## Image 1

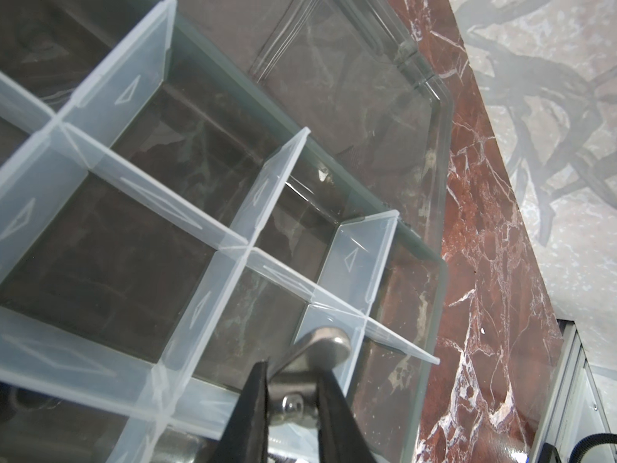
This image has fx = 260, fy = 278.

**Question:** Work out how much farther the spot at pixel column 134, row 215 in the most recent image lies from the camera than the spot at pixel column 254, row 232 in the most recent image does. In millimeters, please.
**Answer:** Approx. 22 mm.

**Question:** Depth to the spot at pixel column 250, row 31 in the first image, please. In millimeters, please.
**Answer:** Approx. 182 mm.

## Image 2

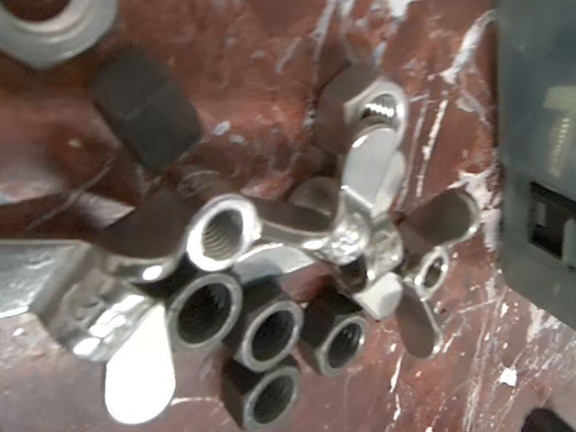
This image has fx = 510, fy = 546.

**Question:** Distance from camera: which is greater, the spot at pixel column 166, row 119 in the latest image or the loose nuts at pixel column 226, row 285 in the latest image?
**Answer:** The loose nuts at pixel column 226, row 285 in the latest image.

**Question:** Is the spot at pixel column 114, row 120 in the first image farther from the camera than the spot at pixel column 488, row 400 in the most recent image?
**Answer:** Nope.

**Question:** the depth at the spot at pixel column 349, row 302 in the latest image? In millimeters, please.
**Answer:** Approx. 166 mm.

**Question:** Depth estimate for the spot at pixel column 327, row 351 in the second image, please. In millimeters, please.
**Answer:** Approx. 168 mm.

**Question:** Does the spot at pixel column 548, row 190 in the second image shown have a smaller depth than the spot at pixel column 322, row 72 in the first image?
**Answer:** Yep.

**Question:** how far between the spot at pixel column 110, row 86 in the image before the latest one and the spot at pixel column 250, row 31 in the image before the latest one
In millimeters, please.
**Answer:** Approx. 126 mm.

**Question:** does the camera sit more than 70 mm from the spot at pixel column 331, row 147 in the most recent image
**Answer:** Yep.

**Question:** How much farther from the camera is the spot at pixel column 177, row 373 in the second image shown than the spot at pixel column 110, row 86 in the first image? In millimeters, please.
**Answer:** 48 mm.

